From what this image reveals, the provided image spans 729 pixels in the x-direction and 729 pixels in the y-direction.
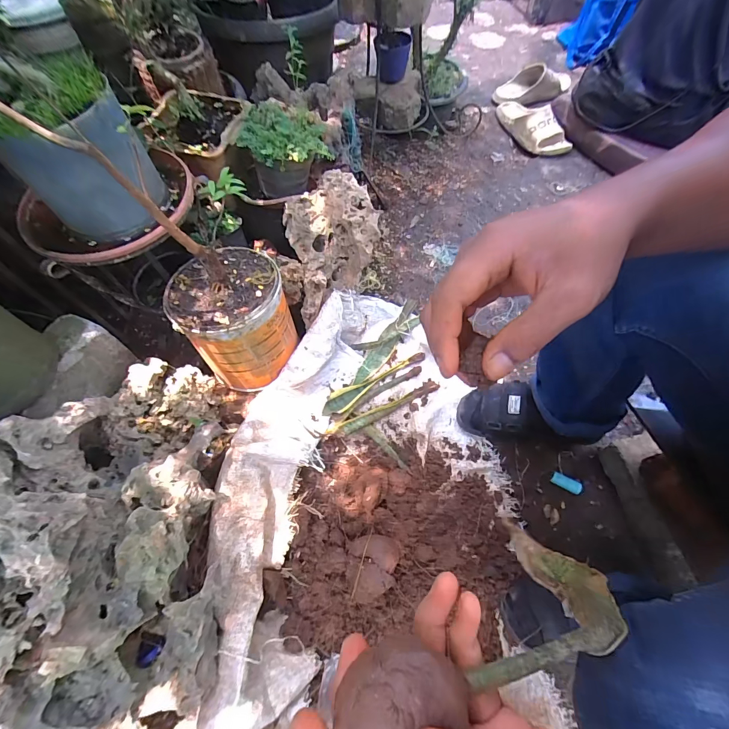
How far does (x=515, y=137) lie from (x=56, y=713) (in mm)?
1596

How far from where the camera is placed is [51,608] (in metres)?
0.337

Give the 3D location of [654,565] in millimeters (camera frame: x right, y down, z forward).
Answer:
(476, 330, 590)

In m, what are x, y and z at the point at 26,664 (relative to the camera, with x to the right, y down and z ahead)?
(-0.309, 0.275, 0.329)

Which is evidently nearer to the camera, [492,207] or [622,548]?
[622,548]

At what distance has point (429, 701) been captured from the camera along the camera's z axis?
131 mm

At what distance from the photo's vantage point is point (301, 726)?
134mm

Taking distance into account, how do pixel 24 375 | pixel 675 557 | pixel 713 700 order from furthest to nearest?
pixel 675 557, pixel 24 375, pixel 713 700

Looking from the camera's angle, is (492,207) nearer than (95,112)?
No

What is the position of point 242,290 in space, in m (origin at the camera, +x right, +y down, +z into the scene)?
(-0.193, -0.117, 0.568)

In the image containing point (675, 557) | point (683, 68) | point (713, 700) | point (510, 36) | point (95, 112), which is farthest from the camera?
point (510, 36)

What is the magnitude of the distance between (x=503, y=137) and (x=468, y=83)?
0.238 m

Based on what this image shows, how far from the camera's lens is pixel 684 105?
100.3cm

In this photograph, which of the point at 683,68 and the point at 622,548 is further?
the point at 683,68

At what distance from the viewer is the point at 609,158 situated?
1148 mm

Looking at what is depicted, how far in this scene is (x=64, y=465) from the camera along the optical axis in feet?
1.472

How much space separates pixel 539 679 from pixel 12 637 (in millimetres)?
638

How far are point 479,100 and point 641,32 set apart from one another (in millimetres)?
457

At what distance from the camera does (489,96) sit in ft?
4.315

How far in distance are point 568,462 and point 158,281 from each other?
0.980 m

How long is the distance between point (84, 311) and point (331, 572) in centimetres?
64.0

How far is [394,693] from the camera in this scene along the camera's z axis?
13.1 centimetres

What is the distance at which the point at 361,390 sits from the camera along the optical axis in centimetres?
71.7
